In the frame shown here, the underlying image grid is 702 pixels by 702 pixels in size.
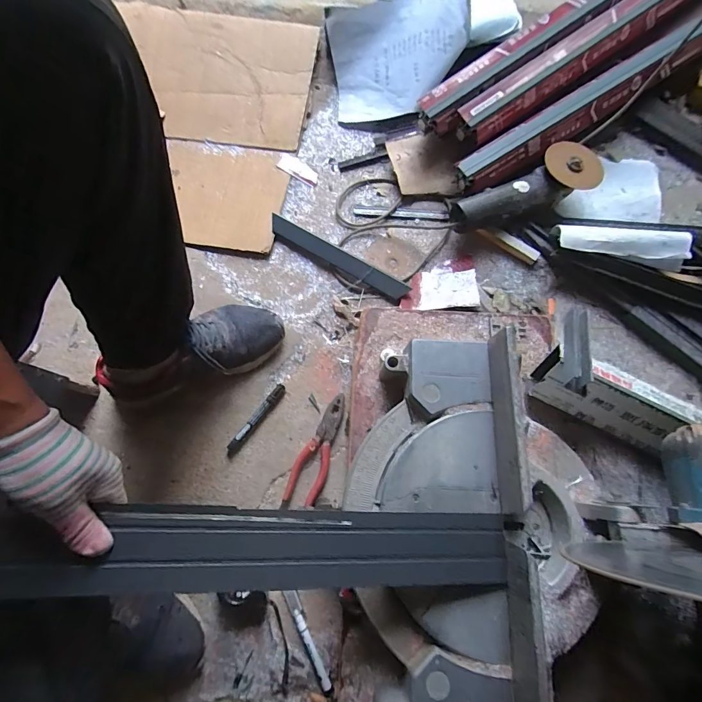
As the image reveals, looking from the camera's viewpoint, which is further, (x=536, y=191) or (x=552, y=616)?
(x=536, y=191)

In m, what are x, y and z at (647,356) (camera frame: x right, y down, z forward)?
(0.488, 0.009, 0.633)

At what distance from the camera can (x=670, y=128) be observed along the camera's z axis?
0.740 m

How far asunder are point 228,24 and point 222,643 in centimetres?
112.1

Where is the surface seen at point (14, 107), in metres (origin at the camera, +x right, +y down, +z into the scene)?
(-0.262, -0.190, 0.299)

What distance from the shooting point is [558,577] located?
432mm

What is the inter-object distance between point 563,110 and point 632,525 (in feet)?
2.205

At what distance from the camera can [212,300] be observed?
68.2 cm

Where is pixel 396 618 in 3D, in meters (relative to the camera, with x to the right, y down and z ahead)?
(0.054, 0.318, 0.456)

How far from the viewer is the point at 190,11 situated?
0.811 metres

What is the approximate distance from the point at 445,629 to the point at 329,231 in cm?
63.0

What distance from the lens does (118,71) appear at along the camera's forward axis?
0.277 meters

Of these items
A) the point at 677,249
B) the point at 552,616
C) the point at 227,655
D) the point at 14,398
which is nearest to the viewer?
the point at 14,398

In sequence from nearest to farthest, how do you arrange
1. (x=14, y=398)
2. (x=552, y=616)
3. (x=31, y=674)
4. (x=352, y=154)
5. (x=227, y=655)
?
(x=14, y=398), (x=31, y=674), (x=552, y=616), (x=227, y=655), (x=352, y=154)

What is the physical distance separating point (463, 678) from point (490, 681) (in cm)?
2.9

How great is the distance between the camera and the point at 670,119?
737 millimetres

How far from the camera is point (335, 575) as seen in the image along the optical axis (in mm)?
393

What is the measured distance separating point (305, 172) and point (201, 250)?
25.7cm

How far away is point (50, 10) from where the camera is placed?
241 millimetres

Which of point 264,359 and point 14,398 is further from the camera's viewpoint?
point 264,359

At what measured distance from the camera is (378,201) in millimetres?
741

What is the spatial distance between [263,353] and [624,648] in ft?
2.065

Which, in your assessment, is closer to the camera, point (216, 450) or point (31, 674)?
point (31, 674)
